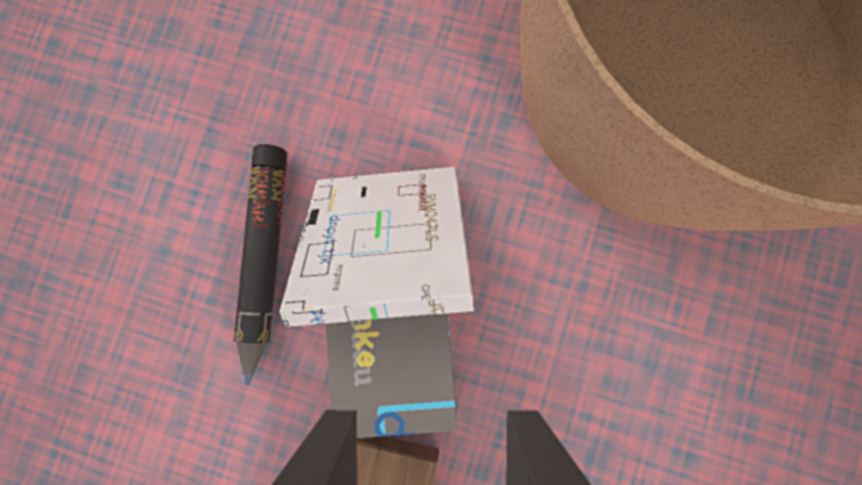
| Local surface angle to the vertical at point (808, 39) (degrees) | 90 |
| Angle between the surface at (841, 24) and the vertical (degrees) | 11 |
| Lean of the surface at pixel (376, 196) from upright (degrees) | 46 |
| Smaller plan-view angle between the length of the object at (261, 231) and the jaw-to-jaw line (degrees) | 86 |
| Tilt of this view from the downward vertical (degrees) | 6 |
